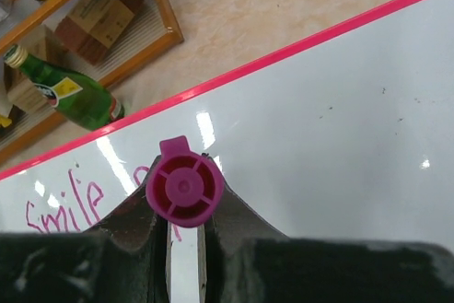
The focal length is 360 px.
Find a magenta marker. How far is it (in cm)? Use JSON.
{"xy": [186, 182], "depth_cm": 7.8}
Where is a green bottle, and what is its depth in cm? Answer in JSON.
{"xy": [72, 92], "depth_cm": 48.5}
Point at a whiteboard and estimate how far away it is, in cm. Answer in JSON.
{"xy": [352, 134], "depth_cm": 19.2}
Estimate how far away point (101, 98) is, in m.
0.523
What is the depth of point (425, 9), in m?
0.172
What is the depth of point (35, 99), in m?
0.650
